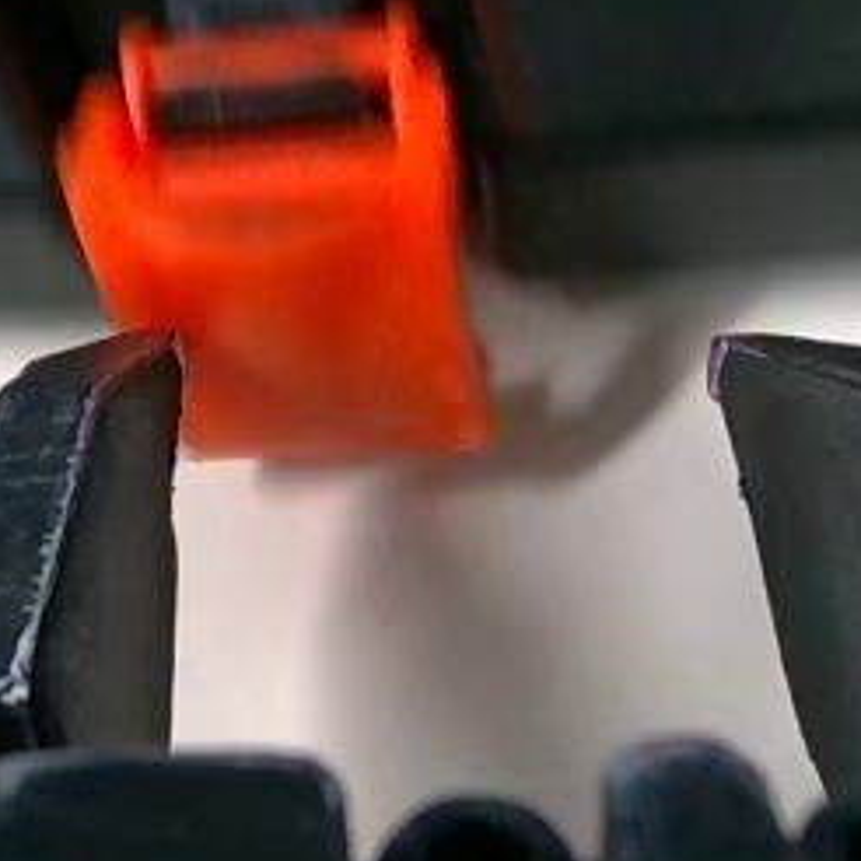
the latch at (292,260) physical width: 0.03 m
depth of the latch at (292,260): 0.11 m
